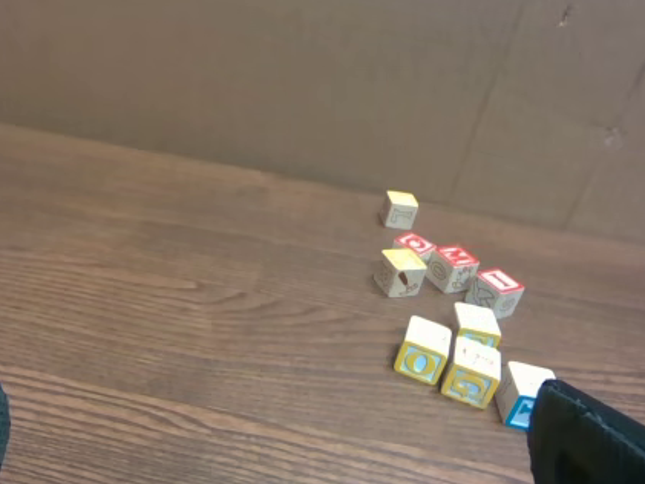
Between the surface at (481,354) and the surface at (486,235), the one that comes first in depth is the surface at (481,354).
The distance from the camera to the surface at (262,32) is 55.2 cm.
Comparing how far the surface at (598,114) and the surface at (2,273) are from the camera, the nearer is the surface at (2,273).
